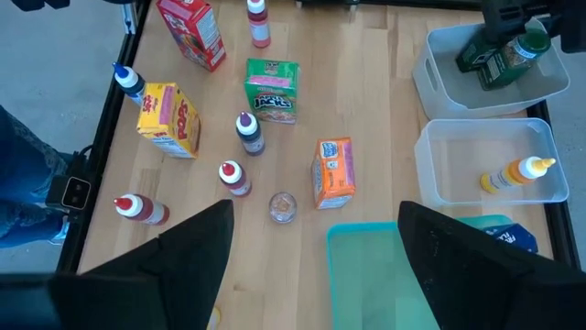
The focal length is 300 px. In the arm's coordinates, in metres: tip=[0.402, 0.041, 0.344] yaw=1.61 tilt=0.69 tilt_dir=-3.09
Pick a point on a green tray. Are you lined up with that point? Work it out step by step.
Green tray: pixel (384, 274)
Where the gripper would land if lowered straight down: (301, 252)
Offset right in the picture ≈ 0.122 m
Offset up in the picture ≈ -0.032 m
Picture right, in the arm's axes = (cos(yaw), sin(yaw)) = (cos(1.61), sin(1.61)) = (-0.039, 0.999)
Picture up, in the arm's axes = (-sin(yaw), cos(yaw)) = (-0.999, -0.039)
Move = offset right * picture right + offset up * picture up = 0.122 * (-0.039, 0.999) + (-0.032) * (-0.999, -0.039) = (0.027, 0.123) m
Target = tip + move = (0.402, 0.041) + (0.027, 0.123) = (0.429, 0.164) m
Distance to move = sqrt(0.027^2 + 0.123^2) = 0.126 m
Lined up (within 0.02 m)? 0.126 >= 0.02, so no
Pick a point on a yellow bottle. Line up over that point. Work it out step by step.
Yellow bottle: pixel (518, 174)
Where the gripper would land if lowered straight down: (301, 252)
Offset right in the picture ≈ 0.295 m
Offset up in the picture ≈ 0.098 m
Picture right, in the arm's axes = (cos(yaw), sin(yaw)) = (cos(1.61), sin(1.61)) = (-0.039, 0.999)
Picture up, in the arm's axes = (-sin(yaw), cos(yaw)) = (-0.999, -0.039)
Move = offset right * picture right + offset up * picture up = 0.295 * (-0.039, 0.999) + 0.098 * (-0.999, -0.039) = (-0.109, 0.291) m
Target = tip + move = (0.402, 0.041) + (-0.109, 0.291) = (0.293, 0.332) m
Distance to move = sqrt((-0.109)^2 + 0.291^2) = 0.311 m
Lined up to begin with (within 0.02 m)? 0.311 >= 0.02, so no
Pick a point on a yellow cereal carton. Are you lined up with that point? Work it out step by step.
Yellow cereal carton: pixel (169, 116)
Where the gripper would land if lowered straight down: (301, 252)
Offset right in the picture ≈ -0.172 m
Offset up in the picture ≈ 0.163 m
Picture right, in the arm's axes = (cos(yaw), sin(yaw)) = (cos(1.61), sin(1.61)) = (-0.039, 0.999)
Picture up, in the arm's axes = (-sin(yaw), cos(yaw)) = (-0.999, -0.039)
Move = offset right * picture right + offset up * picture up = -0.172 * (-0.039, 0.999) + 0.163 * (-0.999, -0.039) = (-0.156, -0.178) m
Target = tip + move = (0.402, 0.041) + (-0.156, -0.178) = (0.246, -0.137) m
Distance to move = sqrt((-0.156)^2 + (-0.178)^2) = 0.237 m
Lined up (within 0.02 m)? 0.237 >= 0.02, so no
